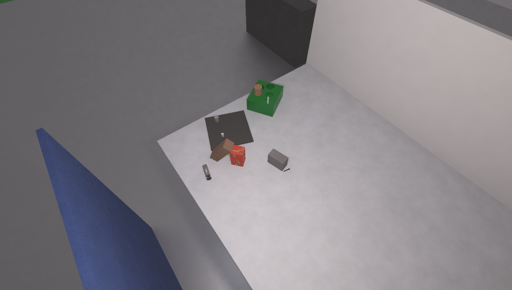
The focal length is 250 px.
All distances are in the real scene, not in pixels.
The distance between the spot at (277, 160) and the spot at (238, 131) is 26.6 cm.
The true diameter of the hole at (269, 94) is 3.8 cm.
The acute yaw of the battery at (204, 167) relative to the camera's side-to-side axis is 67°.
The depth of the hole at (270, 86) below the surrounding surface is 1.9 cm.
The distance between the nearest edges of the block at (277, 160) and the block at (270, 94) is 23.3 cm.
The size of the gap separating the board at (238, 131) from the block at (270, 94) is 2.1 cm.
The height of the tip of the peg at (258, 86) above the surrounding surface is 4.4 cm.
